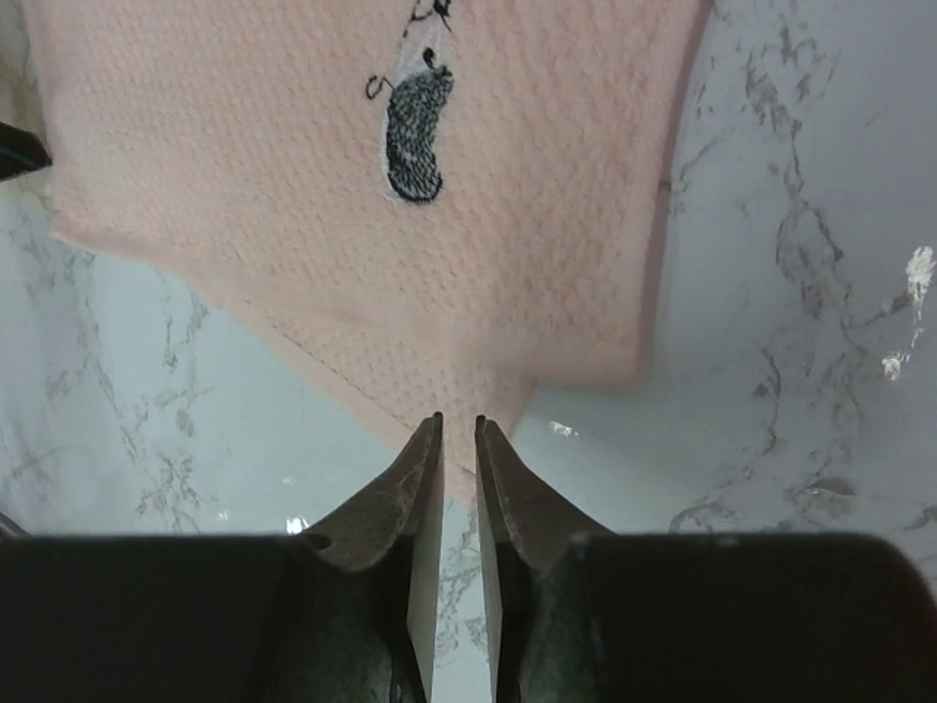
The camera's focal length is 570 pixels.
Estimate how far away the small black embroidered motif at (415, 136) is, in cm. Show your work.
Physical span ~ 3.3 cm
Opposite edges: (408, 200), (423, 71)
Span in pixels = sqrt((423 - 408)**2 + (200 - 71)**2) = 130 px
Depth = focal length * physical span / span in pixels = 570 * 3.3 / 130 = 14.5 cm
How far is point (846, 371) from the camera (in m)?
0.116
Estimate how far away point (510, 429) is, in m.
0.165
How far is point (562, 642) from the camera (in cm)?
4.5
